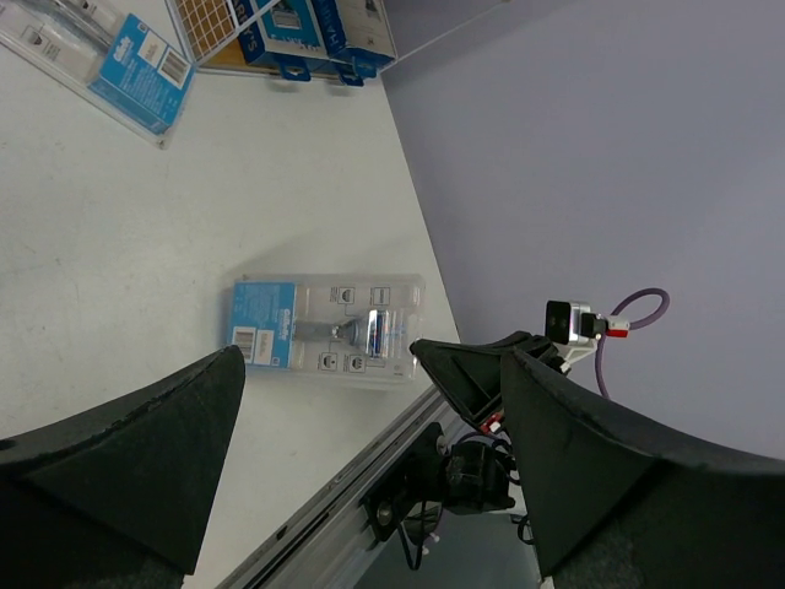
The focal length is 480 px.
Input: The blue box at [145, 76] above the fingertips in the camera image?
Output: Yes.
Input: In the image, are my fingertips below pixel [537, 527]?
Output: No.
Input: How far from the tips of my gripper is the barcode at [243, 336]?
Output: It's 35 centimeters.
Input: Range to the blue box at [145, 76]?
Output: 43 centimeters from the camera.
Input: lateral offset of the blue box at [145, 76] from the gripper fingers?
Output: Should be 22 centimeters to the left.
